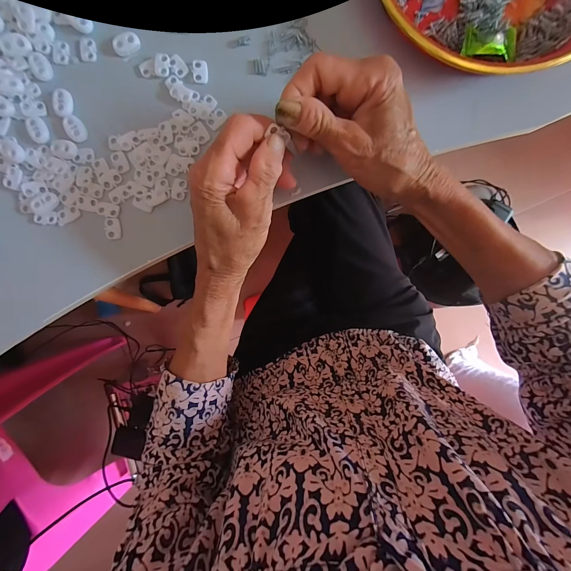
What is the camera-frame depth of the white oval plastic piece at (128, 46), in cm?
23.6
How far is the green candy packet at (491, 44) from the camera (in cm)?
22.6
